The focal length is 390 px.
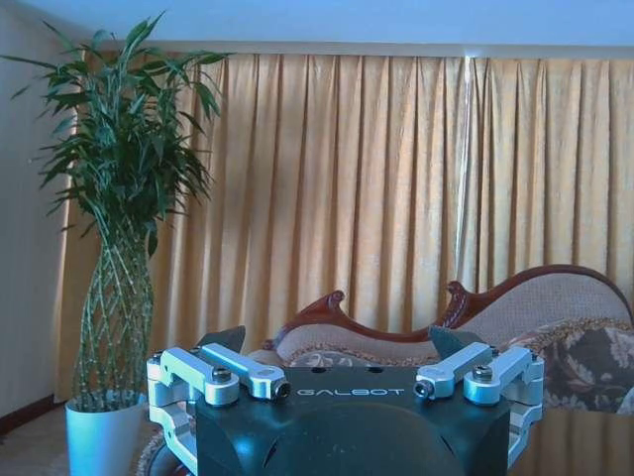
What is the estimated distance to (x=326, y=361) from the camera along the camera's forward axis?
158.1 centimetres

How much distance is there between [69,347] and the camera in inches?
98.23

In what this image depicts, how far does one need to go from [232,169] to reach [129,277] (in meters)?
1.00

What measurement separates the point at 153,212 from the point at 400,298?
1.47 meters

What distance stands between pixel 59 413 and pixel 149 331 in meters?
1.10

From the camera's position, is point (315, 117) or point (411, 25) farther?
point (315, 117)

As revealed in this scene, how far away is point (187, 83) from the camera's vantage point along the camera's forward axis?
2071 mm

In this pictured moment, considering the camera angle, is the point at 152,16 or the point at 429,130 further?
the point at 429,130

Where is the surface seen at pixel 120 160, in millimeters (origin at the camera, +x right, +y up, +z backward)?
(-868, 366, -1695)

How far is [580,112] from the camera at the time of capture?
2.38 meters

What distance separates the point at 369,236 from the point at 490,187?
0.80 meters

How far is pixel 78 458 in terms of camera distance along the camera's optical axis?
166.6 centimetres

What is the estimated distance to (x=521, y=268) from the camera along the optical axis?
2357 millimetres

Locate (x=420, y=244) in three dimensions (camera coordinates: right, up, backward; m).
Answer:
(0.618, -0.004, -2.375)

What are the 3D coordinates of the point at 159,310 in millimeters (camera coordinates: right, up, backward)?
(-993, -419, -2429)

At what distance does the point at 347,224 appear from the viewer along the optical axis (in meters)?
2.42

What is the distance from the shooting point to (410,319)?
2385 mm

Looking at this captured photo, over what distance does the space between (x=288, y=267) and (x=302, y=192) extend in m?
0.47

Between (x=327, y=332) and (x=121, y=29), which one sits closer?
(x=327, y=332)

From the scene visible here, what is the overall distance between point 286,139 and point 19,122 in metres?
1.49

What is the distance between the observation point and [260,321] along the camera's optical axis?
96.97 inches
